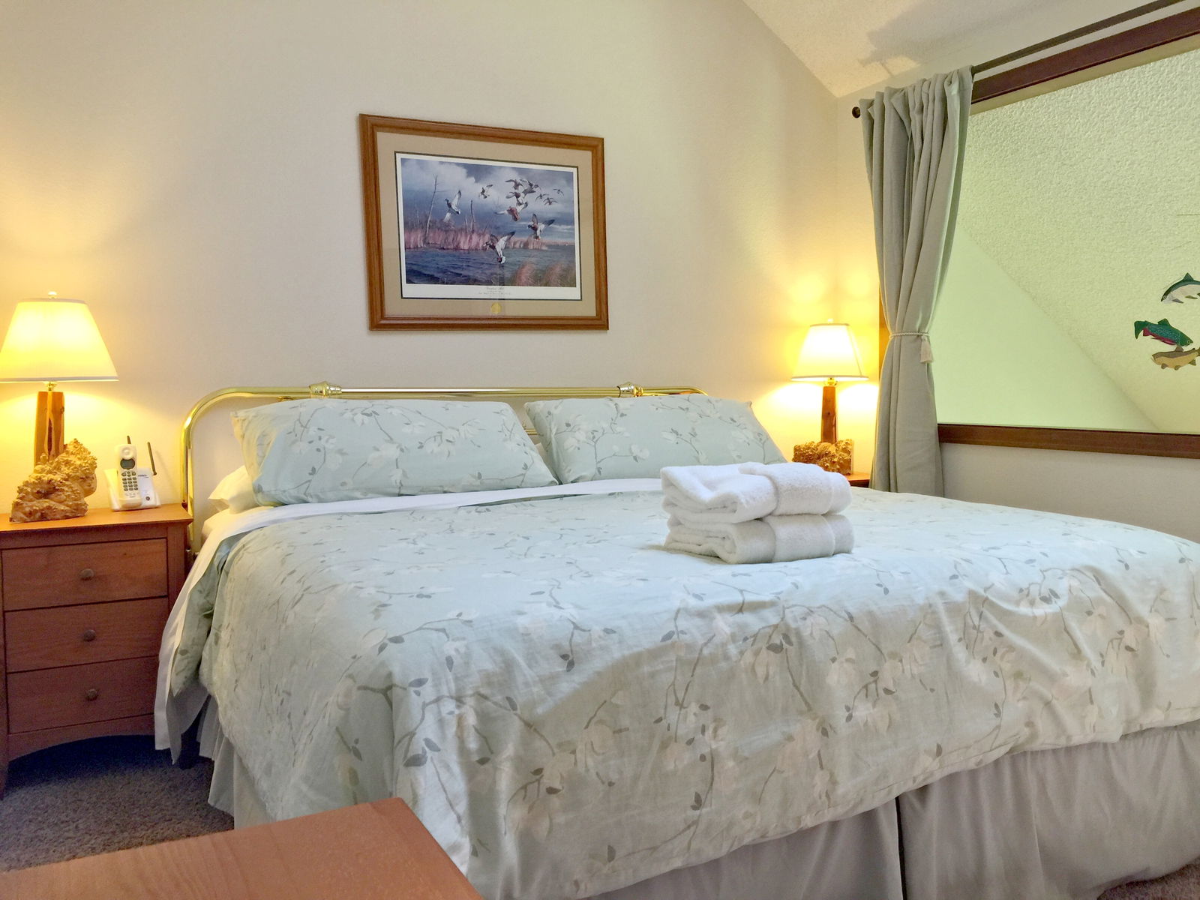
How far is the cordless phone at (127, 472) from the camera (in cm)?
303.6
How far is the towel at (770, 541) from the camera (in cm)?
198.9
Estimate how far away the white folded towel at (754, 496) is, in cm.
197.9
